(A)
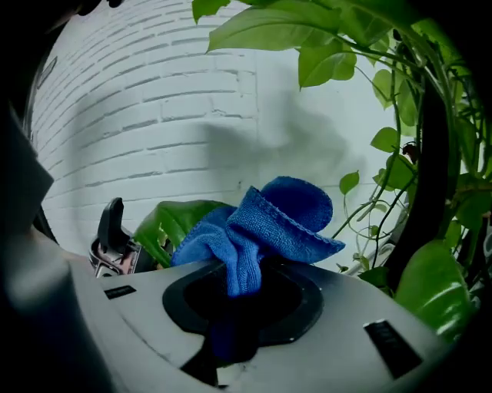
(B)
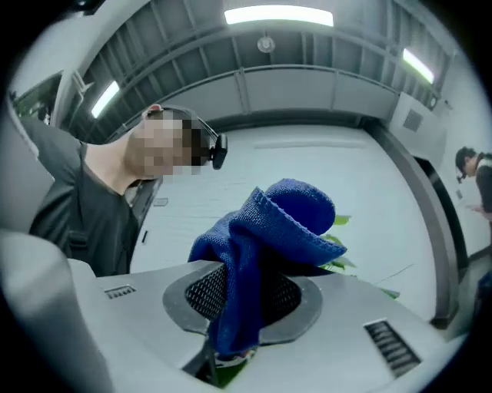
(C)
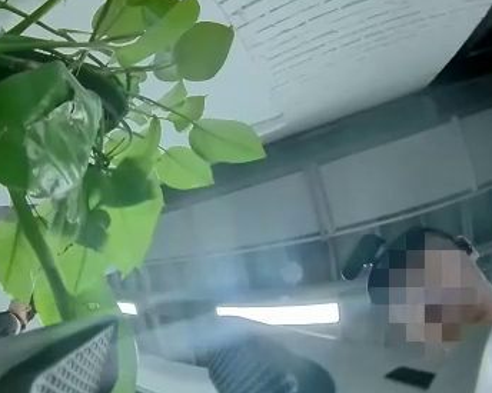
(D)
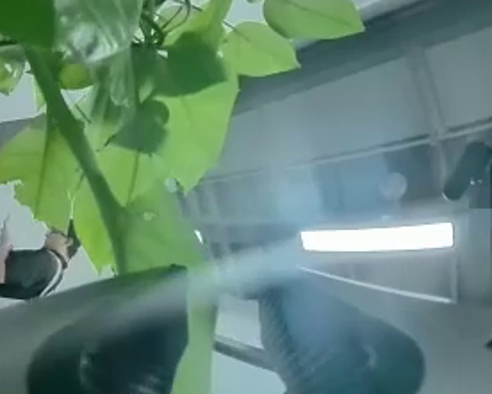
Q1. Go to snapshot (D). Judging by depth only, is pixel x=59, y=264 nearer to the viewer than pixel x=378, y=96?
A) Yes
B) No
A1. A) Yes

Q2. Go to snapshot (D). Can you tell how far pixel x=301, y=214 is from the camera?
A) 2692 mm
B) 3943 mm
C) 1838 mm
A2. A) 2692 mm

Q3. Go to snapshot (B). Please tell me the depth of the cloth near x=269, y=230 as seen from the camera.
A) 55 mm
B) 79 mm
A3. B) 79 mm

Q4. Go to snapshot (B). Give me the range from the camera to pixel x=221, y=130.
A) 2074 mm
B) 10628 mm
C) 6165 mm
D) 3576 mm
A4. A) 2074 mm

